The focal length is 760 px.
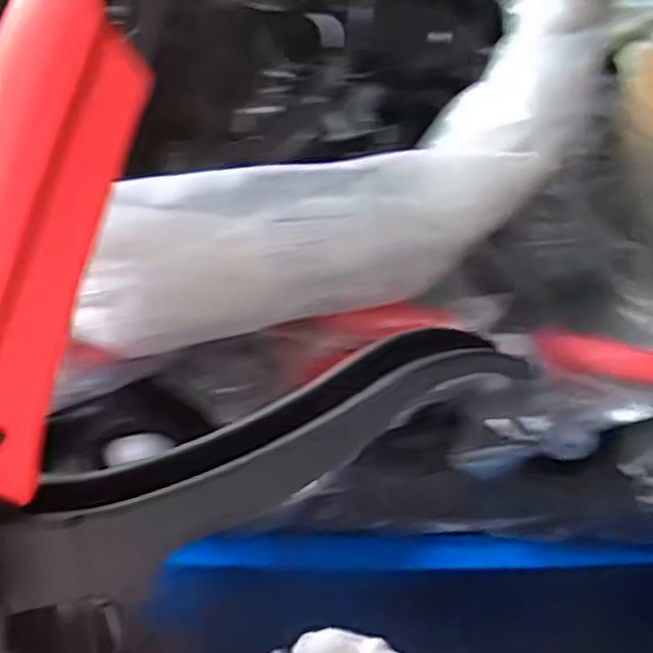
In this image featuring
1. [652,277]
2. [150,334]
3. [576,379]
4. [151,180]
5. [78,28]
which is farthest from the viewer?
[652,277]

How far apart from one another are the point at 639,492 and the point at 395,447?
168mm

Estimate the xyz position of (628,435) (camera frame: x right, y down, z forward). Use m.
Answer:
(0.206, 0.073, 0.540)

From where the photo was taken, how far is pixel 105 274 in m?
0.387

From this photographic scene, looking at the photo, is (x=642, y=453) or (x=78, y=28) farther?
(x=642, y=453)

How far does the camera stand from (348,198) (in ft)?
1.341

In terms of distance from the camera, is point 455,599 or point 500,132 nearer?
point 500,132

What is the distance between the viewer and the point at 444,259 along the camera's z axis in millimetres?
446

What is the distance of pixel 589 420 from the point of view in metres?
0.486

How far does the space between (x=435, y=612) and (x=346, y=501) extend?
0.599 meters

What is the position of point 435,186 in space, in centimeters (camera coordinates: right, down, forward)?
(6.2, -8.0, 43.6)

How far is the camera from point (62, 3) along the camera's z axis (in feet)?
0.409

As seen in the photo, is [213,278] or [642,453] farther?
[642,453]

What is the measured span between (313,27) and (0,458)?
0.457m

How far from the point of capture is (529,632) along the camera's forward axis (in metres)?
1.000

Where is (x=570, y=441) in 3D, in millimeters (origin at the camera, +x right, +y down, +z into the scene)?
(157, 73, 508)

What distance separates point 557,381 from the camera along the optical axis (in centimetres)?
51.0

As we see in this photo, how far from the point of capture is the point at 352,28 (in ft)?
1.724

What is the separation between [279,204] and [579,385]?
24.0 centimetres

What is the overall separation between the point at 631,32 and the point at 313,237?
140.9 cm

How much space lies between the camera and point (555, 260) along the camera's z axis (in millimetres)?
646

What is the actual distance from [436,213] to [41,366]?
305 mm

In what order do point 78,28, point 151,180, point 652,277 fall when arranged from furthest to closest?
1. point 652,277
2. point 151,180
3. point 78,28
